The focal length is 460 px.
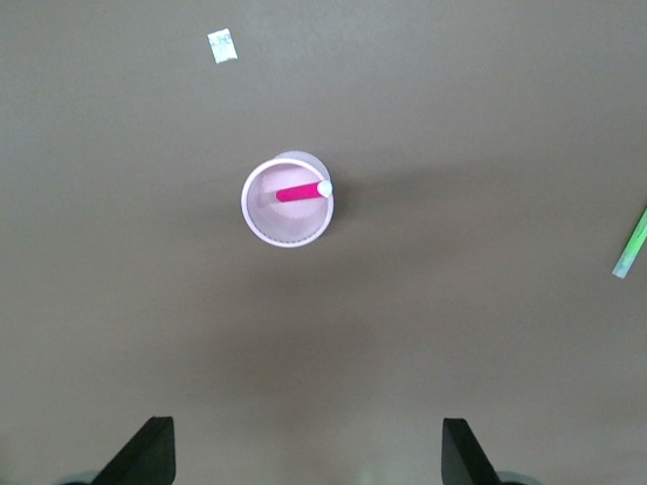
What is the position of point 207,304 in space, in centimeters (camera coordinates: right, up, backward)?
(-14.9, -8.1, -59.0)

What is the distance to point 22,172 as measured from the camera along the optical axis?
544 millimetres

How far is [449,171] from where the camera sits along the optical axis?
20.98 inches

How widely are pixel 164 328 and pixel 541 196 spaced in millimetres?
506

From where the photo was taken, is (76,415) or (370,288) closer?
(370,288)

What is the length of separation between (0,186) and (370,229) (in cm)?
44.3

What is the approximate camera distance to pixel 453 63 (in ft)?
1.635

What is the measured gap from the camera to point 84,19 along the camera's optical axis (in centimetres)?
49.4

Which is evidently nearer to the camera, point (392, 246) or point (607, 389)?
point (392, 246)

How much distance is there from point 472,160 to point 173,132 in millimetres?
347

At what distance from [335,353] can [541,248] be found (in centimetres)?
29.8

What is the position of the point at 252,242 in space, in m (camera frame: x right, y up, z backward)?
(-0.088, 0.000, -0.564)

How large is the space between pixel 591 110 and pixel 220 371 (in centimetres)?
56.5

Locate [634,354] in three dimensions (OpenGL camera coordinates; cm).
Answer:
(42.8, -15.5, -60.0)

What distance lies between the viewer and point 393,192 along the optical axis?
1.776ft

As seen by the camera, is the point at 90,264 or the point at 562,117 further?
the point at 90,264

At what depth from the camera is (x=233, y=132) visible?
52.5 centimetres

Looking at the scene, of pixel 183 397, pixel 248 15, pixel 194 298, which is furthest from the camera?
pixel 183 397

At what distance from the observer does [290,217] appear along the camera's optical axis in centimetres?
54.8

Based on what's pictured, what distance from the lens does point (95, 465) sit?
0.671 meters

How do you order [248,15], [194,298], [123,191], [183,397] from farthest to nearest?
1. [183,397]
2. [194,298]
3. [123,191]
4. [248,15]

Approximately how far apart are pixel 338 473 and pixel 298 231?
15.75 inches

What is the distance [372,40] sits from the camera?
494mm
